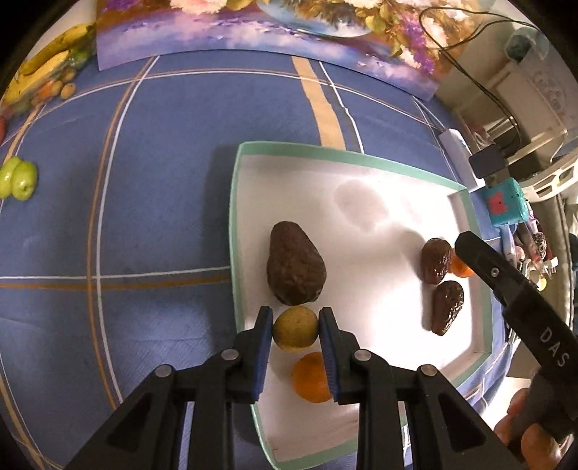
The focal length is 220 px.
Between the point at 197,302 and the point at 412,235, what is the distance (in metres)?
0.205

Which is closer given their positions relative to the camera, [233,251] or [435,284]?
[233,251]

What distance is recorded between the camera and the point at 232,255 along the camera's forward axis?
0.120m

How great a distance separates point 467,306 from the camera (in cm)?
21.8

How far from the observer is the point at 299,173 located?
0.177 m

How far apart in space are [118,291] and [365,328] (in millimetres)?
191

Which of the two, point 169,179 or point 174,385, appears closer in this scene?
point 174,385

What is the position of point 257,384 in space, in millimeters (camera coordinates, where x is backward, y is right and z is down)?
(-70, -13, 47)

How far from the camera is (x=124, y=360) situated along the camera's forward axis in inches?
4.33

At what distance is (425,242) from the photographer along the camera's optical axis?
8.29 inches

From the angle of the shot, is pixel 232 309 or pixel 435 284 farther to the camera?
pixel 435 284

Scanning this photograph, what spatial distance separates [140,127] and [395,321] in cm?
29.3

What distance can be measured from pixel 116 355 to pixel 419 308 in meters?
0.264

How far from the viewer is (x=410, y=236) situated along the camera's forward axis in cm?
20.4

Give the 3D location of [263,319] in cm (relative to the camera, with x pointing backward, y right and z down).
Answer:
(-10.6, -1.4, 3.3)

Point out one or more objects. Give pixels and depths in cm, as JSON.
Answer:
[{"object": "small yellow-green round fruit", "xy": [295, 328], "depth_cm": 11.2}, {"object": "dark avocado", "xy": [295, 269], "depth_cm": 12.7}, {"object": "orange mandarin", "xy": [311, 378], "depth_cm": 11.9}]

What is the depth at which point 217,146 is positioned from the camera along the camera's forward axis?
0.163m

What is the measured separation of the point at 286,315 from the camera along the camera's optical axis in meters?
0.116
